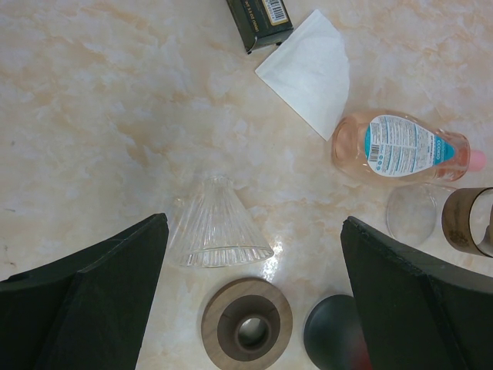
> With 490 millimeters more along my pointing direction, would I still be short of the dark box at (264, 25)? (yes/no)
No
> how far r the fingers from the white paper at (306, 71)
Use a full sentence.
The Euclidean distance from the gripper fingertips to the white paper is 263 millimeters.
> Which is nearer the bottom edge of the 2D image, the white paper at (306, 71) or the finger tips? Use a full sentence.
The finger tips are nearer the bottom of the 2D image than the white paper at (306, 71).
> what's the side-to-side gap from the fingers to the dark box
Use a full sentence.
Taken left-right from the claw, the dark box is located 11 millimeters to the right.
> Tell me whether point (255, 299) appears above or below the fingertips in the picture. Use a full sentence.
In the picture, point (255, 299) is below the fingertips.
